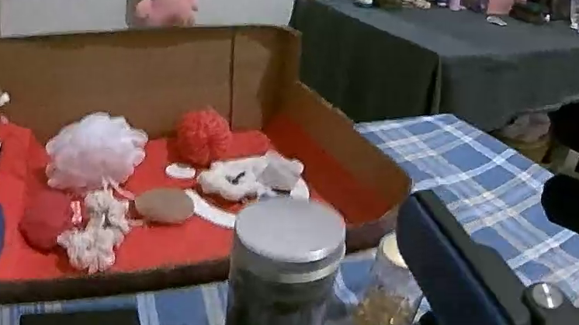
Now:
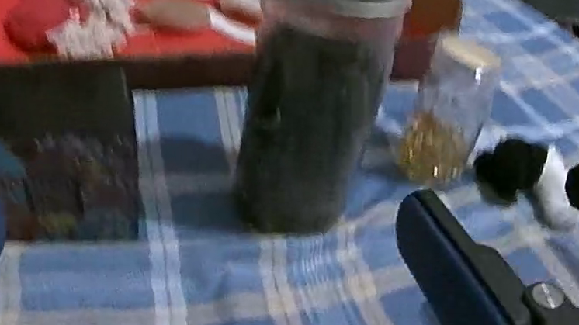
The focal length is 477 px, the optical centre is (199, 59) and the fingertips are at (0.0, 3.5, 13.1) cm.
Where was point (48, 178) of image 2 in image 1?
out of view
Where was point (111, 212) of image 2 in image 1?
out of view
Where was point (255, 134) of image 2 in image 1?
out of view
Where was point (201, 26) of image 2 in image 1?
[186, 218]
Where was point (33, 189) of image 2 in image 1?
out of view
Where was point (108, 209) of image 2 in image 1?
out of view
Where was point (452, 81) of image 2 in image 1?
[392, 277]
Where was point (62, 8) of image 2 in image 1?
[65, 206]
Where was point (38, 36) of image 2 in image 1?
[50, 242]
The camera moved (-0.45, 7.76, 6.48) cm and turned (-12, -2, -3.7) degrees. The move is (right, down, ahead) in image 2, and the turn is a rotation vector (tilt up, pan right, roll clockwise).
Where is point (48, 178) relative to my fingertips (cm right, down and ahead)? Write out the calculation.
In image 1: out of view, so can't triangulate
Depth by eye ≈ 17.2 cm
Right of the camera ≈ -5.8 cm
Down from the camera ≈ 4.6 cm
Offset = (right, down, depth) - fingertips = (-5.8, 4.6, 17.2) - (0.0, 3.5, 13.1) = (-5.8, 1.1, 4.1) cm
Between the fingers? no
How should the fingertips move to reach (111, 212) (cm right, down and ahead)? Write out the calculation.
In image 1: out of view, so can't triangulate
Depth by eye ≈ 18.7 cm
Right of the camera ≈ -3.6 cm
Down from the camera ≈ 6.3 cm
Offset = (right, down, depth) - fingertips = (-3.6, 6.3, 18.7) - (0.0, 3.5, 13.1) = (-3.6, 2.8, 5.6) cm
Between the fingers? no
